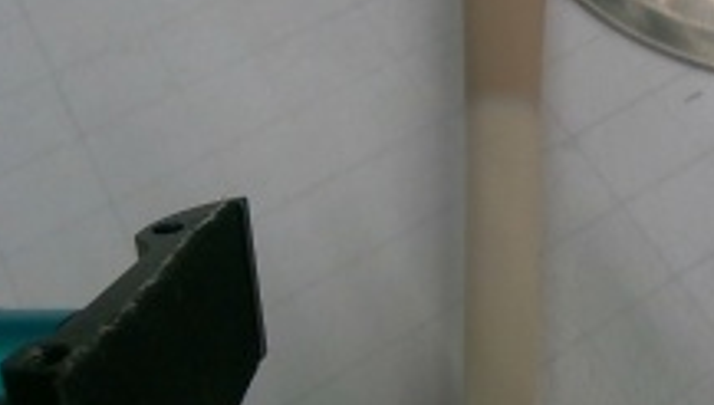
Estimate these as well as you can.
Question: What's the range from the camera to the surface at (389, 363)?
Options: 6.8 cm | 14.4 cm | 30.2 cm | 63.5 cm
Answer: 14.4 cm

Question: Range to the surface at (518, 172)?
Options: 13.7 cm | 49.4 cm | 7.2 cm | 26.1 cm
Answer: 13.7 cm

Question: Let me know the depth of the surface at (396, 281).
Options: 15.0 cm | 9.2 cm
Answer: 15.0 cm

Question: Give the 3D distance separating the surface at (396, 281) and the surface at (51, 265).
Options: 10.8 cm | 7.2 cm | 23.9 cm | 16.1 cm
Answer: 7.2 cm

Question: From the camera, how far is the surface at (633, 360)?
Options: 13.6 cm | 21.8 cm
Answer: 13.6 cm

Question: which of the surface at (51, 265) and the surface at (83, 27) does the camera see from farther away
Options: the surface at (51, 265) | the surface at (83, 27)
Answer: the surface at (83, 27)

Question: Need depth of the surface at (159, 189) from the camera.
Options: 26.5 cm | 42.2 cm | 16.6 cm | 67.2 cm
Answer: 16.6 cm

